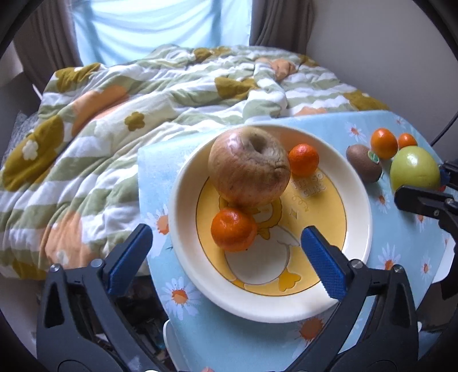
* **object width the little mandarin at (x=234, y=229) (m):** 0.04
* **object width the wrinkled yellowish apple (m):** 0.06
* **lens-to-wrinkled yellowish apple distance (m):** 0.12
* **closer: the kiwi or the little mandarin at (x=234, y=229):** little mandarin
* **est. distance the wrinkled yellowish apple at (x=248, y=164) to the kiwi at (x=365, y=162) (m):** 0.18
